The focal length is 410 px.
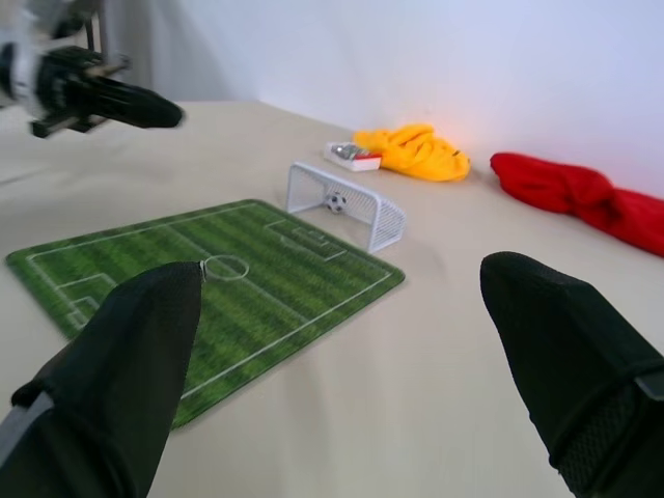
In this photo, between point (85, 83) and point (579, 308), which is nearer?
point (579, 308)

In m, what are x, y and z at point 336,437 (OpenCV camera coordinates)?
(0.005, 0.091, 0.195)

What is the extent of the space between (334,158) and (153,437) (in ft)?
1.952

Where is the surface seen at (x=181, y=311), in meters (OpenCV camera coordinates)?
(-0.031, 0.014, 0.086)

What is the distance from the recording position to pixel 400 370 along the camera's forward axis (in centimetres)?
24.2

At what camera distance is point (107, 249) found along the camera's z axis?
0.311m

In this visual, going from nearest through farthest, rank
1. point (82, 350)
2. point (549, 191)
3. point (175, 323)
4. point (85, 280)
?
point (82, 350) → point (175, 323) → point (85, 280) → point (549, 191)

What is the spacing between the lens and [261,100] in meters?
1.055

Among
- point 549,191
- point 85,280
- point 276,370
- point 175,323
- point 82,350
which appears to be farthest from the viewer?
point 549,191

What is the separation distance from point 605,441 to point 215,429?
0.167 metres

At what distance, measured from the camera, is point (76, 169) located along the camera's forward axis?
449mm

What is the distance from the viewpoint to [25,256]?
0.937ft

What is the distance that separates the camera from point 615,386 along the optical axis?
0.060 metres

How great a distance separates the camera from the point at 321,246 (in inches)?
14.71

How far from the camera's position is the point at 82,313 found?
0.798 ft

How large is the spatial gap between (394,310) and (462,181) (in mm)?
436

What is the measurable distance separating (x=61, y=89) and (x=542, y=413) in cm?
36.2

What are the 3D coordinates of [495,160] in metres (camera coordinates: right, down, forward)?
(0.286, -0.146, 0.694)

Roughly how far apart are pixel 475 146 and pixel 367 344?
2.022 feet

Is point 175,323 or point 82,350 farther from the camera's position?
point 175,323

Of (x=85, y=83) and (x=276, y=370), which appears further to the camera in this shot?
(x=85, y=83)

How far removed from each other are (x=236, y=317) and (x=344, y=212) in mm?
217

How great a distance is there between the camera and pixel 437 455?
192 mm
